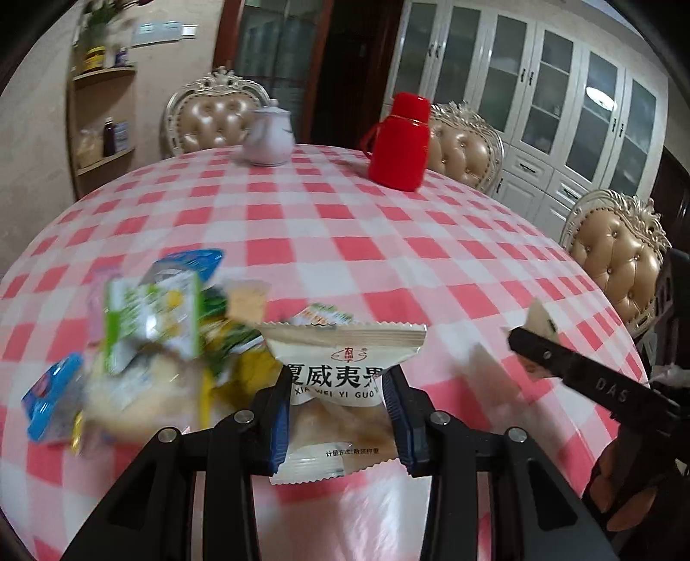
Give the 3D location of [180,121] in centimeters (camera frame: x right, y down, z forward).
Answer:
(-68.8, -74.4, 80.0)

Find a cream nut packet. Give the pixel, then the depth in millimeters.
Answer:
(341,371), 95 millimeters

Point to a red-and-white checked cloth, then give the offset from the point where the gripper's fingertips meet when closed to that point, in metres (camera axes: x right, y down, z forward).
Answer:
(345, 225), offset (0.006, -0.133, 0.233)

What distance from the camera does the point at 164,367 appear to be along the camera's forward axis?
12.4cm

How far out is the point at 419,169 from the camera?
0.525 metres

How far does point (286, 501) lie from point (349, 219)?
0.355 metres

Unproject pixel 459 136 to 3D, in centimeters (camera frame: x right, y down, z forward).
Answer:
(52.4, -70.9, 94.1)

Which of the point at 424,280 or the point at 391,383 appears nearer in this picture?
the point at 391,383

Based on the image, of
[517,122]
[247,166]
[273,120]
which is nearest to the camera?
[273,120]

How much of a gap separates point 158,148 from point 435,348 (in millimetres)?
1296

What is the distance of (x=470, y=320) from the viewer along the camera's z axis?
25.2 centimetres

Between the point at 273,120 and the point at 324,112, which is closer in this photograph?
the point at 273,120

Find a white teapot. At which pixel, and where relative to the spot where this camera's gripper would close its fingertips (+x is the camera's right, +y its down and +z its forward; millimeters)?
(270,138), offset (-152, -369, 351)

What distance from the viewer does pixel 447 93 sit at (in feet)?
4.559

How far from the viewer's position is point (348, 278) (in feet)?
0.888

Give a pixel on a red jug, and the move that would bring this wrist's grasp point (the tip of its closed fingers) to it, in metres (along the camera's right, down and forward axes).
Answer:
(401, 143), offset (0.127, -0.355, 0.352)

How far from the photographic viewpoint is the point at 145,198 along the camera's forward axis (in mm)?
364

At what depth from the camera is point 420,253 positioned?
33.8cm

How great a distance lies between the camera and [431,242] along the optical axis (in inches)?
14.59

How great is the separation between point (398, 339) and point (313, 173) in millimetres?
526

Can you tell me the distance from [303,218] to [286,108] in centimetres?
148.5
